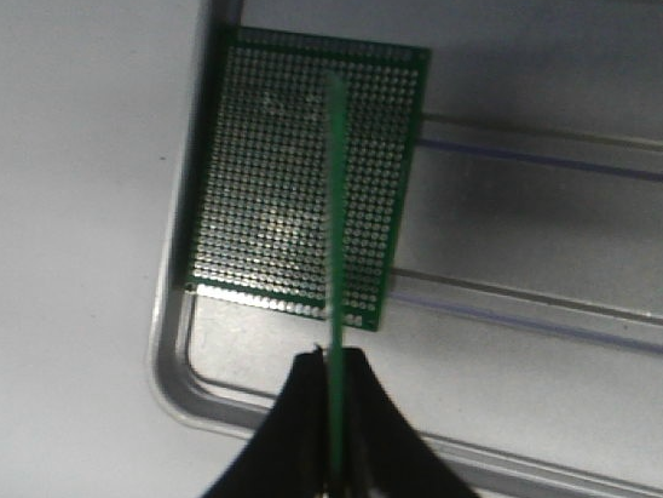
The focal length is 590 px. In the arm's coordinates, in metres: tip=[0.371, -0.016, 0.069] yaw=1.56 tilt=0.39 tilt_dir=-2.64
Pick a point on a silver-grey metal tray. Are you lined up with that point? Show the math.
Silver-grey metal tray: pixel (542, 339)
Spot straight below the gripper: (371, 339)
Error right in the picture ≈ 0.047 m
Error up in the picture ≈ 0.001 m
Picture right, in the arm's axes = (cos(yaw), sin(yaw)) = (cos(1.56), sin(1.56)) = (0.011, 1.000)
Picture up, in the arm's axes = (-sin(yaw), cos(yaw)) = (-1.000, 0.011)
Move = error right × picture right + error up × picture up = 0.047 × (0.011, 1.000) + 0.001 × (-1.000, 0.011) = (0.000, 0.047) m
Target = tip + move = (0.371, -0.016) + (0.000, 0.047) = (0.371, 0.031) m
Length of the move = √(0.000² + 0.047²) = 0.047 m
Lined up (within 0.02 m)? 0.047 ≥ 0.02, so no
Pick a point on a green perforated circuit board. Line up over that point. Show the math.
Green perforated circuit board: pixel (259, 235)
Spot straight below the gripper: (371, 339)
Error right in the picture ≈ -0.034 m
Error up in the picture ≈ 0.031 m
Picture right, in the arm's axes = (cos(yaw), sin(yaw)) = (cos(1.56), sin(1.56)) = (0.011, 1.000)
Picture up, in the arm's axes = (-sin(yaw), cos(yaw)) = (-1.000, 0.011)
Move = error right × picture right + error up × picture up = -0.034 × (0.011, 1.000) + 0.031 × (-1.000, 0.011) = (-0.031, -0.034) m
Target = tip + move = (0.371, -0.016) + (-0.031, -0.034) = (0.340, -0.050) m
Length of the move = √((-0.031)² + (-0.034)²) = 0.046 m
Lined up already (within 0.02 m)? 0.046 ≥ 0.02, so no
